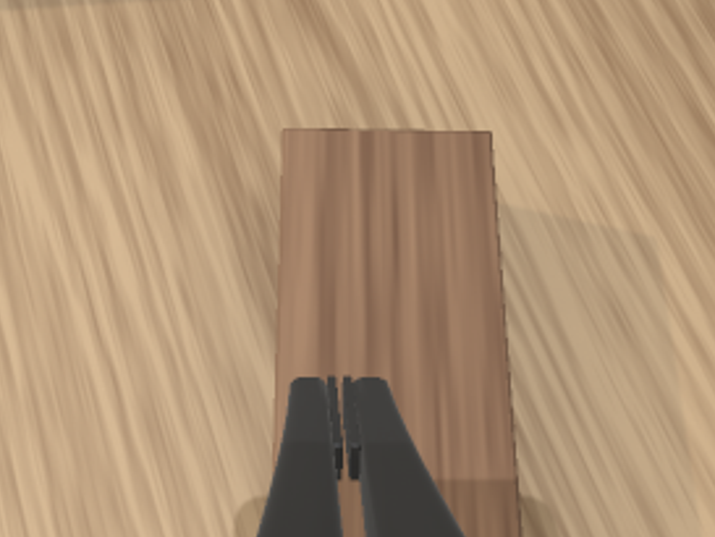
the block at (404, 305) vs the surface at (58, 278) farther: surface at (58, 278)
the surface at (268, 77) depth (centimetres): 22.4
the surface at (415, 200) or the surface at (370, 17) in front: surface at (415, 200)
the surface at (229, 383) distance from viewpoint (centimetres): 20.3
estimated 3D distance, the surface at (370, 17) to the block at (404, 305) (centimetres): 9.7
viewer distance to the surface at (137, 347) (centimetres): 20.4
